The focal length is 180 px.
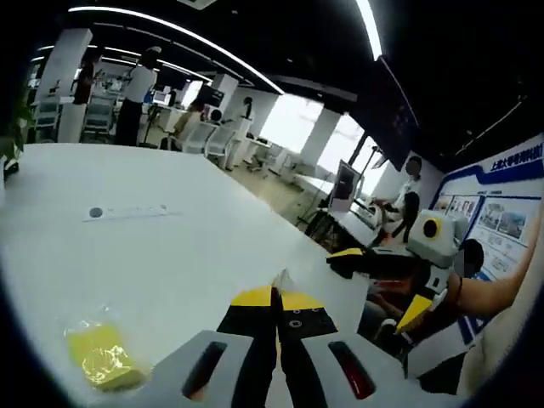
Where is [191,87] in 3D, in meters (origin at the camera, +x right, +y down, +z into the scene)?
(-3.220, -4.494, 5.273)

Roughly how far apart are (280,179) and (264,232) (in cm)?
444.3

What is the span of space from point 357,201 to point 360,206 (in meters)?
0.061

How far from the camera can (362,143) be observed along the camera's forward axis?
0.837 metres

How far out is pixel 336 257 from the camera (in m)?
0.207

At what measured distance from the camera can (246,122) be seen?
3.238m

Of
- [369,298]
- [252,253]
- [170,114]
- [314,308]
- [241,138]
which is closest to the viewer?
[314,308]

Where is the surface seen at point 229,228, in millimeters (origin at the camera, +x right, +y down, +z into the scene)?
(-138, 72, 529)

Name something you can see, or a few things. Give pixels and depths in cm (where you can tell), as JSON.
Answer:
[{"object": "small flat label", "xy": [127, 211], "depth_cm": 34.8}, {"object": "big white table", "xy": [170, 246], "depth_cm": 34.4}, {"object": "clear bag", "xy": [100, 356]}]

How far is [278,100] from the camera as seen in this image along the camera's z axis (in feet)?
17.124

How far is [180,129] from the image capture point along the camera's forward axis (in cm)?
201.8

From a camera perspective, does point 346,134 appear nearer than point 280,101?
Yes

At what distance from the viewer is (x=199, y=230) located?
44.6 centimetres

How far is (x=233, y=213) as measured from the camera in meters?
0.620

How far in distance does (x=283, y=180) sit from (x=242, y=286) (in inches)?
179.99

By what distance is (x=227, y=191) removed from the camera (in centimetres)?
76.6

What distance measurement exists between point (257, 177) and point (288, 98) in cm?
300.1

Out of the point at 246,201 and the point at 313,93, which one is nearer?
the point at 246,201
